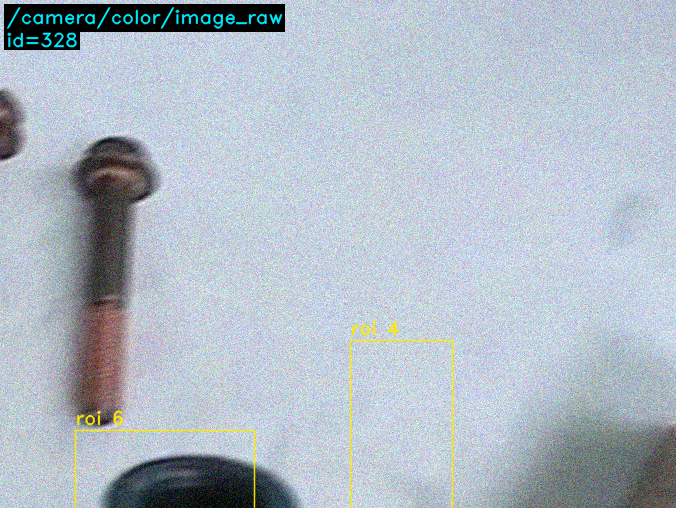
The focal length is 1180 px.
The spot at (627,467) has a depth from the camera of 33.2 centimeters.
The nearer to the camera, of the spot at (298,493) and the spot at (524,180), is the spot at (298,493).
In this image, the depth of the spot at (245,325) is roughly 30.7 centimeters.
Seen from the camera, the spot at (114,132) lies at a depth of 32.9 centimeters.
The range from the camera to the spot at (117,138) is 30.4 centimeters.
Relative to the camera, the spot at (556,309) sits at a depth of 35.8 centimeters.
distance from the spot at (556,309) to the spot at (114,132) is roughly 13.9 centimeters
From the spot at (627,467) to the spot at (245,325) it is 11.4 centimeters.
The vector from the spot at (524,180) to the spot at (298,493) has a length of 14.9 centimeters.
